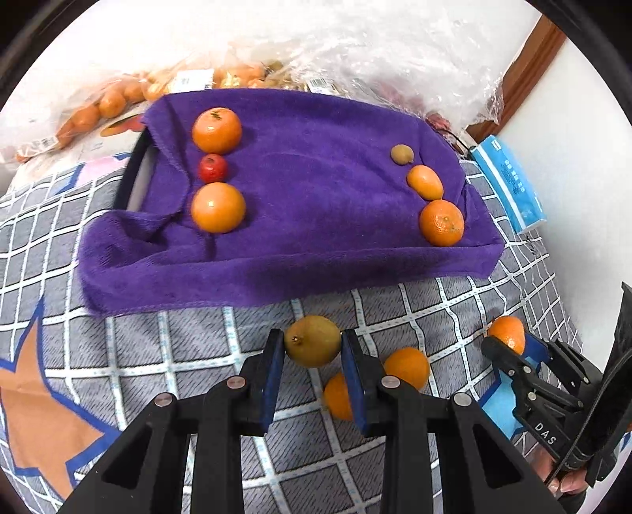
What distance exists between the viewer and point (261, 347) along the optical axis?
0.137 metres

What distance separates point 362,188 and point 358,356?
0.527 feet

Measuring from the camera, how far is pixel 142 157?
0.143 metres

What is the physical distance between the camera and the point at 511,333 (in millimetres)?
141

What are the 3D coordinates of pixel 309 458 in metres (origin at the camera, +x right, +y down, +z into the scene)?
(-0.002, 0.107, 0.113)

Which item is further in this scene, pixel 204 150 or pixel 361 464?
pixel 204 150

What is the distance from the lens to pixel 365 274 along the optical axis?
0.494 feet

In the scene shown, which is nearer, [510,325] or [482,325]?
[510,325]

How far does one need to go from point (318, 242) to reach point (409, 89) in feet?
0.864

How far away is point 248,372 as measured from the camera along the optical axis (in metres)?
0.083

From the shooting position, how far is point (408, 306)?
6.96 inches

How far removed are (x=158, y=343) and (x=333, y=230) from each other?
0.142m

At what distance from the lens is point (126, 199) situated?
0.126m

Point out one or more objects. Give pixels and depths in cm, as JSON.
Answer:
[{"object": "checkered bedsheet", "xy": [158, 356], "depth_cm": 11.6}, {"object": "purple towel", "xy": [308, 190], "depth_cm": 18.8}, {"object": "yellow-green fruit", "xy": [312, 346], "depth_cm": 10.6}]

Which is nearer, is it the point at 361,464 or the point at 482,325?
the point at 361,464

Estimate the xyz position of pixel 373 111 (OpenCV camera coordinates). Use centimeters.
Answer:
(7.4, -19.4, 23.6)

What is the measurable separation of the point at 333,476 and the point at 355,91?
387 mm

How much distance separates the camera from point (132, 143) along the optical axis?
0.172 meters
